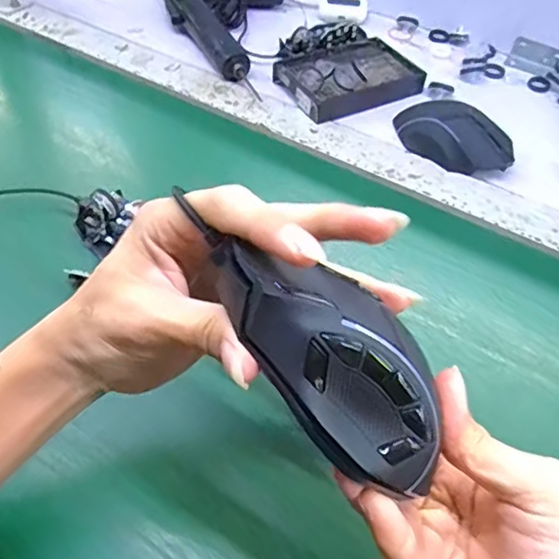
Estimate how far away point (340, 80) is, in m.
0.588
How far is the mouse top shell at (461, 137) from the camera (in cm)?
54.2
